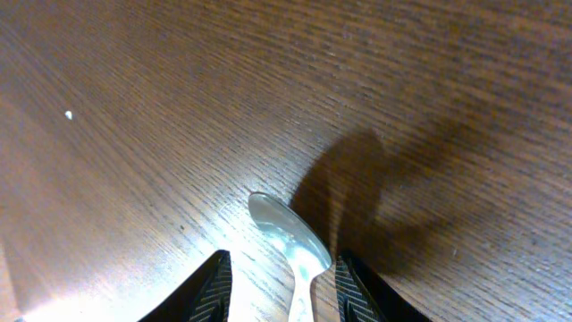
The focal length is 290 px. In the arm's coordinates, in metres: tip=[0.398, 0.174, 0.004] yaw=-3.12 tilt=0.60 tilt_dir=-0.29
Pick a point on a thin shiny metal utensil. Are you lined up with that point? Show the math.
Thin shiny metal utensil: at (284, 228)
Going straight down, the gripper lands at: (298, 250)
Error right in the picture ≈ -0.005 m
Error up in the picture ≈ 0.007 m
Picture right, in the arm's axes = (cos(yaw), sin(yaw)) = (cos(-3.12), sin(-3.12)) = (-1.000, -0.022)
Picture up, in the arm's axes = (-sin(yaw), cos(yaw)) = (0.022, -1.000)
Move = error right × picture right + error up × picture up = -0.005 × (-1.000, -0.022) + 0.007 × (0.022, -1.000) = (0.005, -0.007) m
New position = tip + move = (0.398, 0.174) + (0.005, -0.007) = (0.403, 0.167) m
Length of the move = √(0.005² + (-0.007)²) = 0.009 m
Lined up (within 0.02 m)? 0.009 < 0.02, so yes
